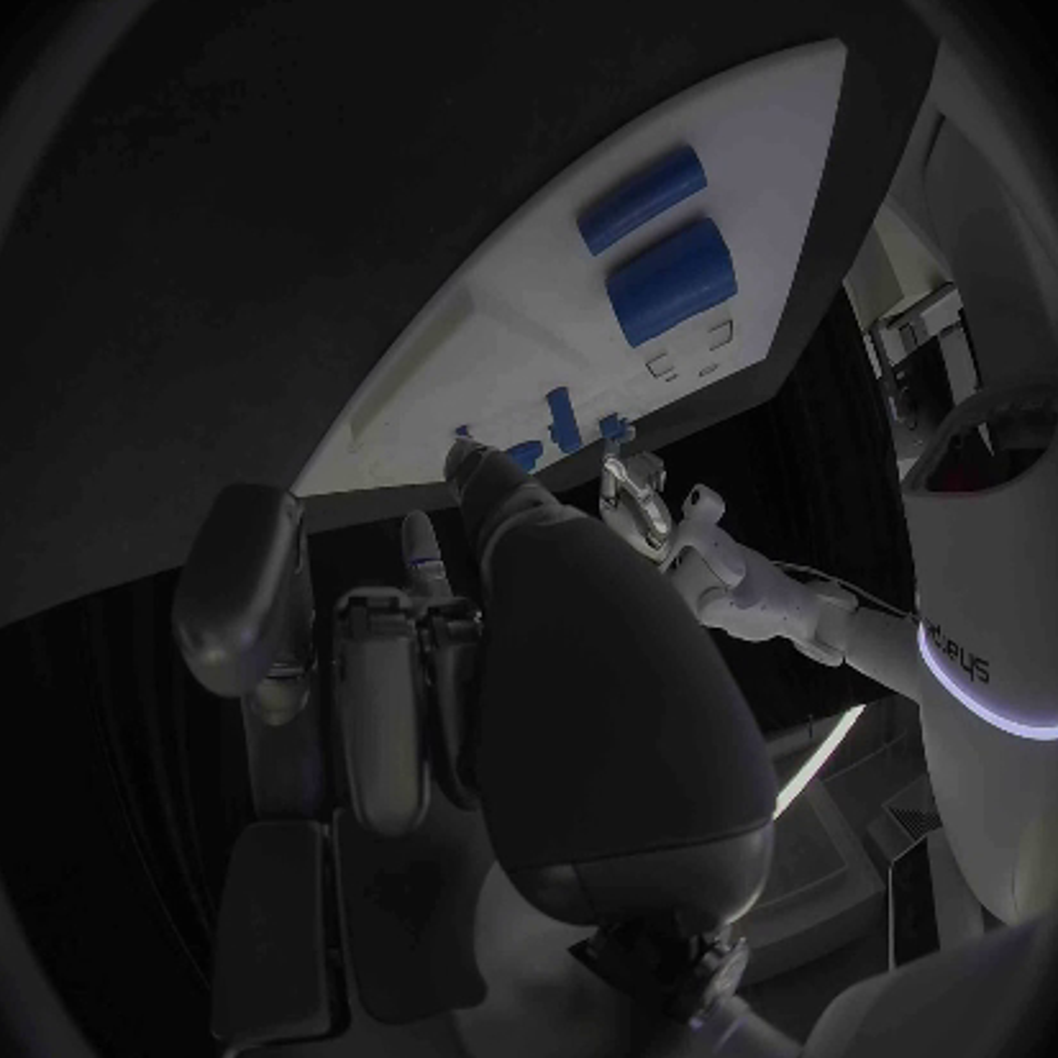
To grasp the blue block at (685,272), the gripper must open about 3.1 centimetres.
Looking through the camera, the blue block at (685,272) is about 12.6 centimetres away.
